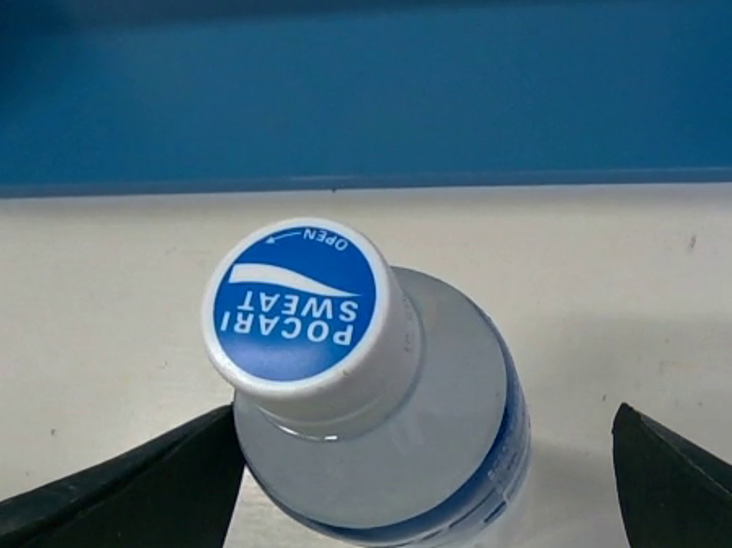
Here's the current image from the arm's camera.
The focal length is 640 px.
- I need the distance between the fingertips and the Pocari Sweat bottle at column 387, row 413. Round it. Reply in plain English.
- 4 cm away.
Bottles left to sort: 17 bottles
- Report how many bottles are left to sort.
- 17 bottles
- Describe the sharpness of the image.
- Slightly soft, but legible
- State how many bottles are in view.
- One bottle
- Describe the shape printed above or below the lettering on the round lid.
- A white wave-like curve is printed on the blue circle.
